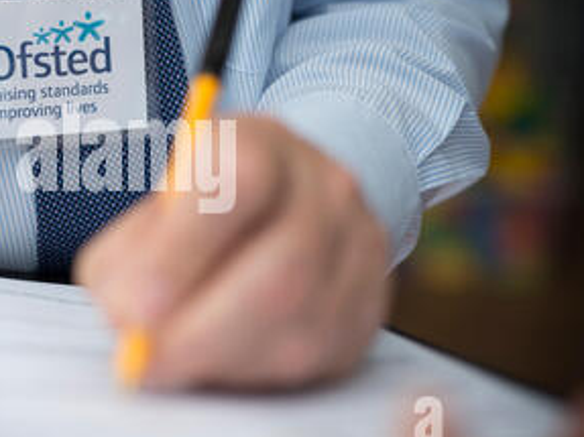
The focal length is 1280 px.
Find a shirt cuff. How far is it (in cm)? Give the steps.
Pixel: (363, 159)
Edges: (310, 94), (418, 236)
Size in pixels = √((418 - 310)² + (236 - 94)²) = 178 px
Physical size ≈ 7.5 cm
Depth = focal length · physical size / size in pixels = 1280 · 7.5 / 178 = 53.9 cm
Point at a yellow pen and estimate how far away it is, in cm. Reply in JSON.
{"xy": [184, 141], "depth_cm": 41.6}
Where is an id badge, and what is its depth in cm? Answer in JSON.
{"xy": [49, 45], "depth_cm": 59.4}
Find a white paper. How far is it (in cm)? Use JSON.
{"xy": [74, 399], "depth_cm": 40.0}
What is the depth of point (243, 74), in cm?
62.9
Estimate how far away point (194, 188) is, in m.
0.396
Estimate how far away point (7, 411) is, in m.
0.395
